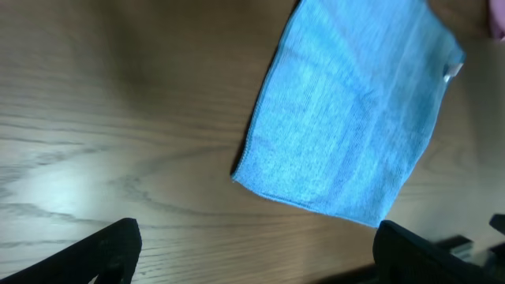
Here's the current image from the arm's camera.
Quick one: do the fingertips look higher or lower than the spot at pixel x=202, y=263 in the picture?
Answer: higher
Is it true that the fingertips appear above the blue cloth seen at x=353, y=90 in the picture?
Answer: no
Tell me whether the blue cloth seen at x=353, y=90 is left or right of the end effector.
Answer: right
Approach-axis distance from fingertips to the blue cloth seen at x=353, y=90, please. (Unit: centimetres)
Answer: roughly 23.5 centimetres
